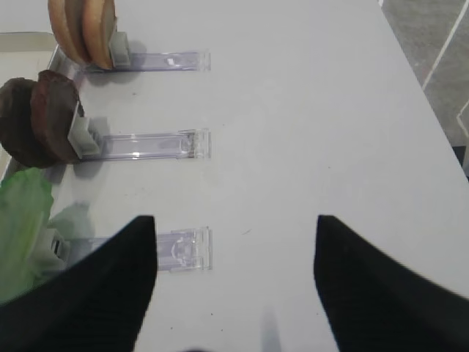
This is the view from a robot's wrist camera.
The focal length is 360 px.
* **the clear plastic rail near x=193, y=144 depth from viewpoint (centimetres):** 40.7
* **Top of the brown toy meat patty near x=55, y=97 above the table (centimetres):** 9.5
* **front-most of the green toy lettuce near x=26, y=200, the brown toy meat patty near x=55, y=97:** green toy lettuce
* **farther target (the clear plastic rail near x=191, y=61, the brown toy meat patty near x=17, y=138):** clear plastic rail
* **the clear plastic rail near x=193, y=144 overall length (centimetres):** 12.2
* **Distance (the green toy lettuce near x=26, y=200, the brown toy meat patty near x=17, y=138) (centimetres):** 8.4
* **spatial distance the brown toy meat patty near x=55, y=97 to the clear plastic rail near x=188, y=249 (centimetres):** 18.7
